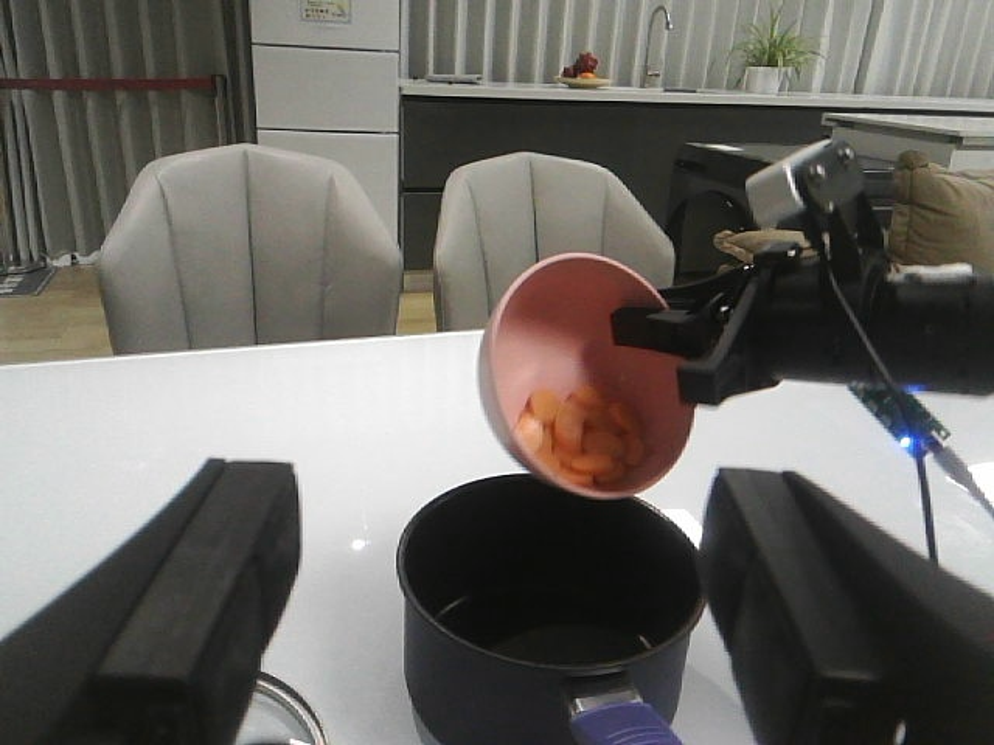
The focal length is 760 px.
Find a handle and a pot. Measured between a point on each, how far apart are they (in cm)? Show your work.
Handle: pixel (629, 722), depth ≈ 32.0 cm
Pot: pixel (553, 604), depth ≈ 50.1 cm
Difference in the image plane ≈ 2.3 cm
Depth difference = 50.1 − 32.0 = 18.1 cm
Total distance = √(difference in the image plane² + depth difference²) = √(2.3² + 18.1²) = 18.2 cm
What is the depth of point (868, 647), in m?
0.075
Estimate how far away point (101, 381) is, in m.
0.796
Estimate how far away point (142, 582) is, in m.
0.078
